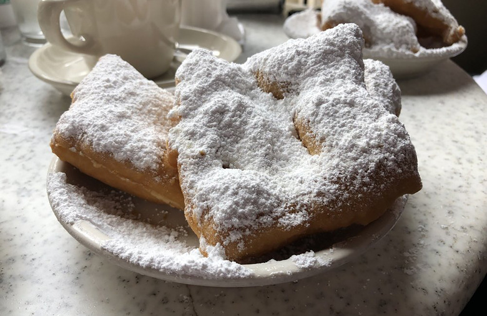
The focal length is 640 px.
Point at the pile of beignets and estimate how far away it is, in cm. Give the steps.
Pixel: (250, 141)
Edge pixels: (53, 136), (413, 146)
Size in pixels = sqrt((413 - 53)**2 + (146 - 136)**2) = 360 px
Actual size ~ 15.0 cm
Distance from the camera = focal length * actual size / size in pixels = 640 * 15.0 / 360 = 26.7 cm
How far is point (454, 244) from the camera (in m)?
0.278
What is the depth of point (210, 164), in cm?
25.2
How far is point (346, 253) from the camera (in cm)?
22.9
